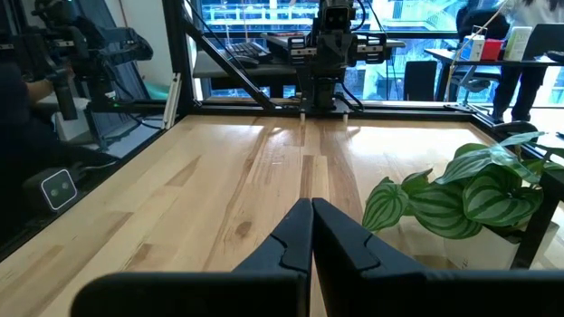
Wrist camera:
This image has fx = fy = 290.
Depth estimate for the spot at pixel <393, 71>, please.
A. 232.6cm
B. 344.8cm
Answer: B.
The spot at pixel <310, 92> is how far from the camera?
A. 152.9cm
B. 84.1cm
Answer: B.
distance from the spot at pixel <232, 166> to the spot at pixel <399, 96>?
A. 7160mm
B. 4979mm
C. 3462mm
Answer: C.
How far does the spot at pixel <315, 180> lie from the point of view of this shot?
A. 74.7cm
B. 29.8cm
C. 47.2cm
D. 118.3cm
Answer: C.
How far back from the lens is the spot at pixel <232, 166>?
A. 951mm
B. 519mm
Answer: B.
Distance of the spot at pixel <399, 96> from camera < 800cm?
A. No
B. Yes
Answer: B.
